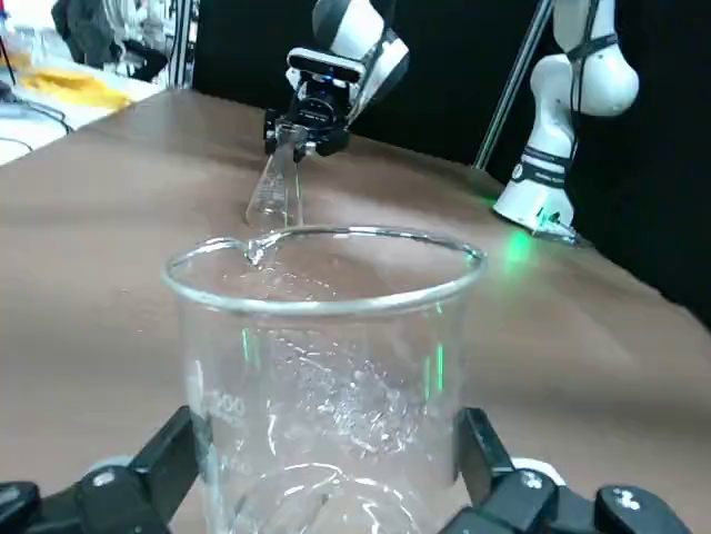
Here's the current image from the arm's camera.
Q: Depth to point column 338, row 303, please. Answer in a sentence.
A: Seen from the camera, point column 338, row 303 lies at a depth of 12.7 cm.
Q: What's the range from the camera to point column 44, row 282? Answer in a sentence.
A: Point column 44, row 282 appears at a camera distance of 39.3 cm.
Q: Which is nearer to us in this shot, point column 584, row 248 or point column 686, row 338? Answer in a sentence.
A: Of point column 584, row 248 and point column 686, row 338, the lower depth value goes to point column 686, row 338.
Q: Camera-to-point column 472, row 169 range? Answer in a sentence.
A: The z-distance from the camera to point column 472, row 169 is 166.2 cm.
Q: Next, the distance between point column 421, row 412 and point column 686, row 338. Answer in a sentence.
A: The distance of point column 421, row 412 from point column 686, row 338 is about 78.5 cm.
